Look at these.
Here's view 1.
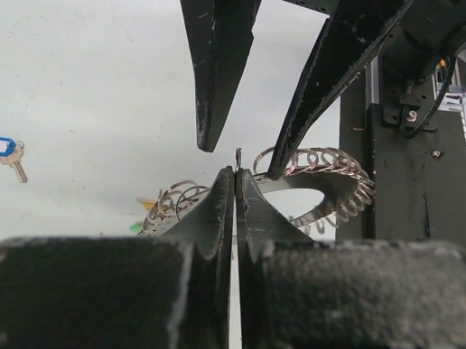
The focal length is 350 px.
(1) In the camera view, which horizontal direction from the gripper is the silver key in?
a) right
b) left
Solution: b
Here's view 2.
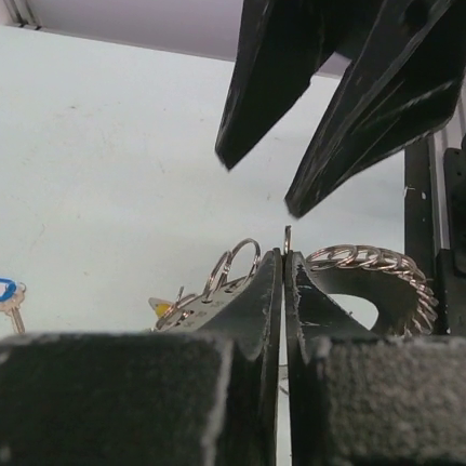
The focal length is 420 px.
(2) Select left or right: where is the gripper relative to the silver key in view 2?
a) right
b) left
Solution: a
